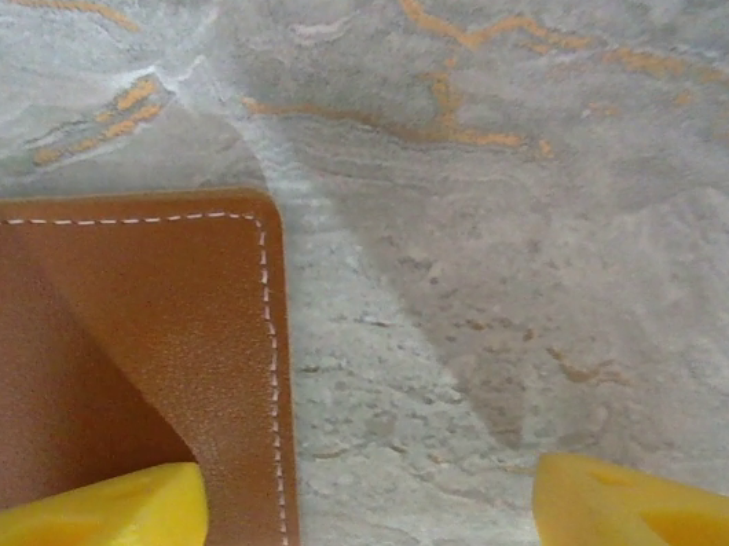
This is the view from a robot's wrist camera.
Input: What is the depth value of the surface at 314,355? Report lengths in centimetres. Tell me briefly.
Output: Roughly 9.1 centimeters.
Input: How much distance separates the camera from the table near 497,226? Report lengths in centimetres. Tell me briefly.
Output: It's roughly 8.7 centimeters from the lens.
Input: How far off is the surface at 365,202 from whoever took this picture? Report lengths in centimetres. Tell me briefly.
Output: 8.6 centimeters or so.
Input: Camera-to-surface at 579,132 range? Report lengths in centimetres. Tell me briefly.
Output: The camera is 8.4 centimeters from the surface at 579,132.
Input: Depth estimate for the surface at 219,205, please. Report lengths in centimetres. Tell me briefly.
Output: About 8.3 centimeters.
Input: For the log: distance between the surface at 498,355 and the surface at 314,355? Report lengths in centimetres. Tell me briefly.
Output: ~3.2 centimeters
